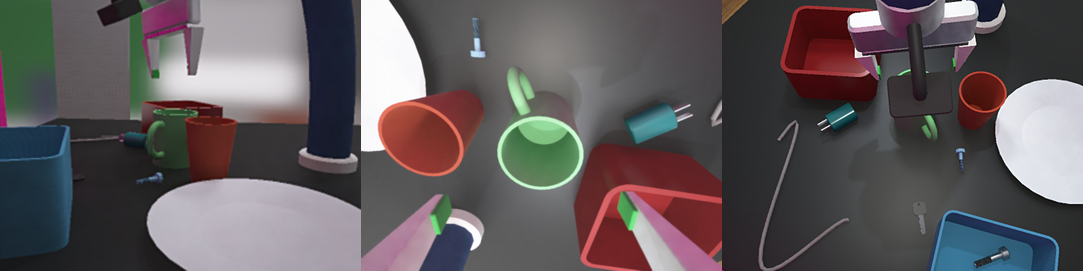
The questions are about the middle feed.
Q1. How far into the scene is the cup seen at <429, 132>, counting from the camera? In m, please.
A1. 0.202 m

Q2. Give me the depth of the bin seen at <649, 177>. In m, please.
A2. 0.188 m

Q3. Estimate depth: the plug seen at <654, 121>. In m, please.
A3. 0.201 m

Q4. So is the bolt seen at <476, 41> further from the camera than 0.1 m, would you say?
A4. yes

